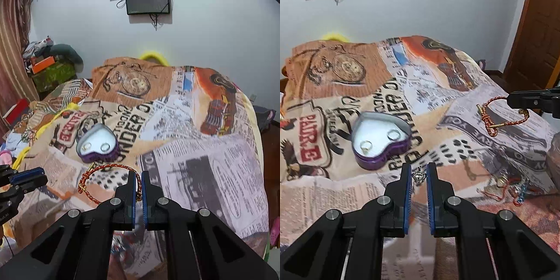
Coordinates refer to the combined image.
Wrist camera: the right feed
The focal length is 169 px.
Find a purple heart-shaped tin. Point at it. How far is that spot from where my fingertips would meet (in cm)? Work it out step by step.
Where the fingertips would meet: at (420, 169), depth ≈ 13.1 cm
Purple heart-shaped tin: at (381, 138), depth ≈ 26.4 cm
Ahead = object depth - fingertip depth = 26.4 - 13.1 = 13.3 cm
Right of the fingertips ≈ -6.2 cm
Down from the fingertips ≈ -1.4 cm
Total distance = √(ahead² + right² + down²) = √(13.3² + (-6.2)² + (-1.4)²) = 14.7 cm
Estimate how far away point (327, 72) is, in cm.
44.8
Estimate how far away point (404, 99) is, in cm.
37.9
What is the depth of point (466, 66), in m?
0.632
